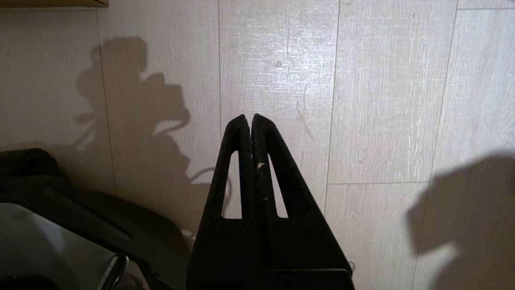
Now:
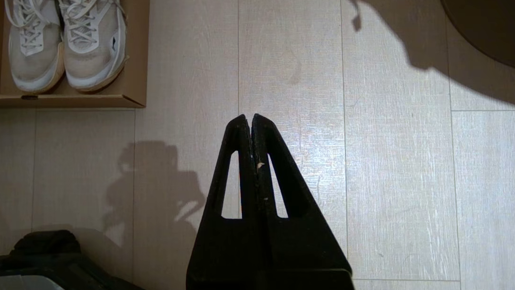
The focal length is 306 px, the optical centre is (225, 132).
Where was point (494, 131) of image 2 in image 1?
[497, 33]
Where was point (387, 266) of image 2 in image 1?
[365, 171]
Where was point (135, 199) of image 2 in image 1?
[109, 114]
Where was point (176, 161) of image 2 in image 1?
[151, 71]
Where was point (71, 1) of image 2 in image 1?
out of view
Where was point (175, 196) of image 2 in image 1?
[153, 109]
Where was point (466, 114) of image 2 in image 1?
[471, 13]
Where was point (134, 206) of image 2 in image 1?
[108, 121]
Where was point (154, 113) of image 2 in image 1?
[119, 13]
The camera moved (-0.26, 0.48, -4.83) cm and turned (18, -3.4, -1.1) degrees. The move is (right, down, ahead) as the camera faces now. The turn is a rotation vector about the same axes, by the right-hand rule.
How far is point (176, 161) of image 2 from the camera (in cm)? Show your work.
In image 1: (151, 71)
Lens distortion: small
Without the rotation = (151, 71) rotated by (-18, 3.4, 1.1) degrees = (171, 167)
Disparity in y = 167 − 161 = 6 px, too small to triangulate
Depth by eye ≈ 60.4 cm
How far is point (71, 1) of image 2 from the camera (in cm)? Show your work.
In image 1: out of view, so can't triangulate
Depth by eye ≈ 54.9 cm
